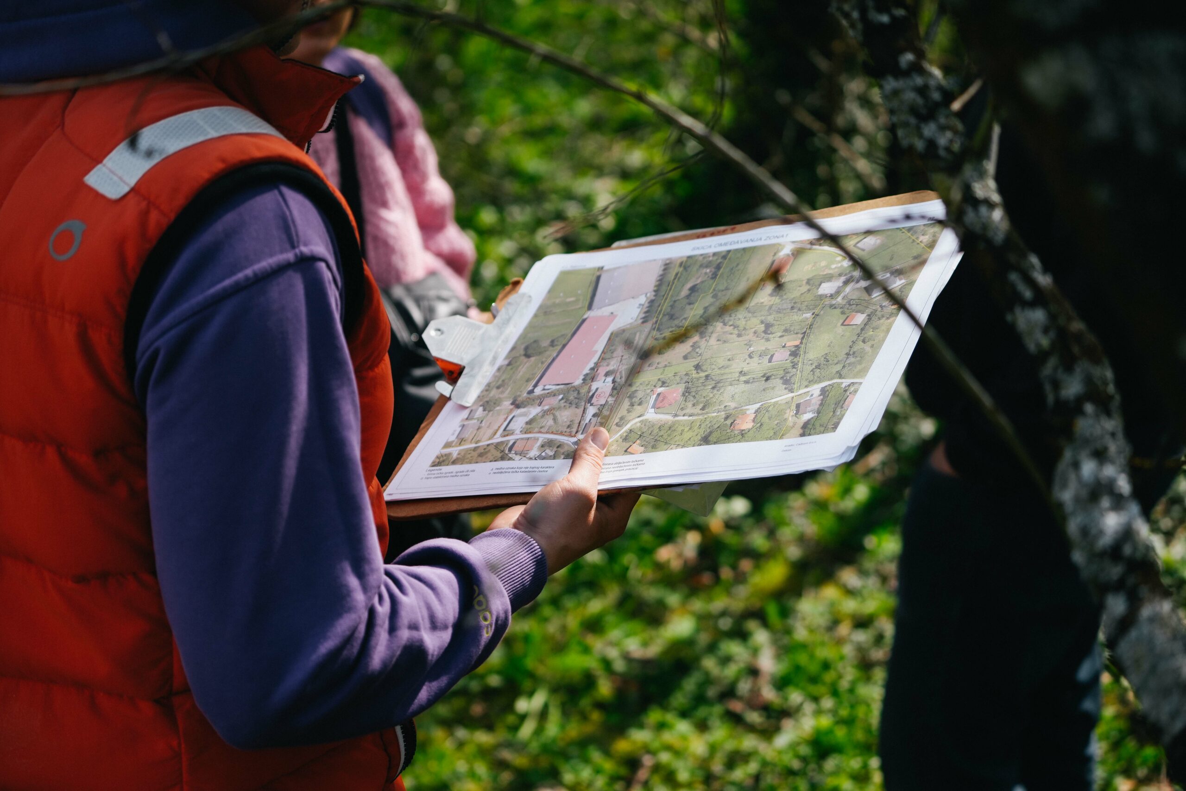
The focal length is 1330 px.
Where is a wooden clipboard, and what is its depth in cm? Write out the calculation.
Pixel: (516, 499)
Opposite edges: (393, 518), (929, 191)
Span in the image = √((929 - 393)² + (518 - 191)²) = 628 px
Physical span ≈ 35.2 cm
Depth = focal length · physical span / span in the image = 1330 · 35.2 / 628 = 74.5 cm
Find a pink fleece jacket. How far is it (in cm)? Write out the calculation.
Pixel: (402, 191)
Opposite edges: (350, 49), (466, 298)
Span in the image = √((466 - 350)² + (298 - 49)²) = 275 px
Physical span ≈ 24.0 cm
Depth = focal length · physical span / span in the image = 1330 · 24.0 / 275 = 116.1 cm
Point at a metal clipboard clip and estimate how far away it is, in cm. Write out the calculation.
Pixel: (473, 346)
Opposite edges: (437, 389), (526, 294)
Span in the image = √((526 - 437)² + (389 - 294)²) = 130 px
Physical span ≈ 8.4 cm
Depth = focal length · physical span / span in the image = 1330 · 8.4 / 130 = 85.9 cm
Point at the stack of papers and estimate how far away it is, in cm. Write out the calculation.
Pixel: (695, 357)
Opposite edges: (387, 490), (951, 272)
Span in the image = √((951 - 387)² + (490 - 272)²) = 605 px
Physical span ≈ 34.7 cm
Depth = focal length · physical span / span in the image = 1330 · 34.7 / 605 = 76.3 cm
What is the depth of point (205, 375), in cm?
56.0
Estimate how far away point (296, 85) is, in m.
0.639
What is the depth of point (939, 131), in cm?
59.5
